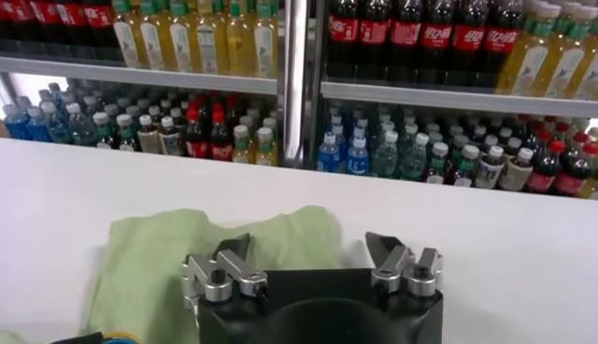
1. What's the camera depth reading for the surface at column 149, row 161?
[1] 52 cm
[2] 19 cm
[3] 31 cm
[3] 31 cm
2. How much distance lies between the surface at column 430, row 246 and the surface at column 221, row 123, point to point?
[1] 75 cm
[2] 341 cm
[3] 160 cm
[1] 75 cm
3. Tell me the distance between the camera and the surface at column 394, row 166.
[1] 60 cm
[2] 87 cm
[2] 87 cm
4. Which object, the surface at column 429, row 165 or the surface at column 458, row 238, has more distance to the camera?
[1] the surface at column 458, row 238
[2] the surface at column 429, row 165
[2] the surface at column 429, row 165
